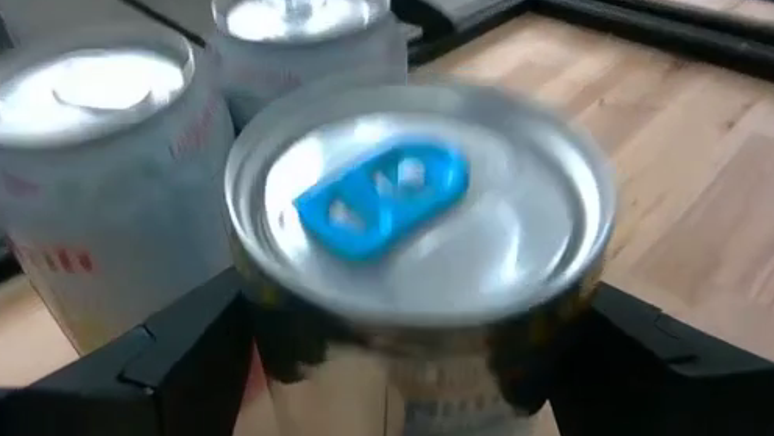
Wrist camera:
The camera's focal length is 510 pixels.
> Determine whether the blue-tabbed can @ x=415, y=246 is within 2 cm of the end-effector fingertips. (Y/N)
N
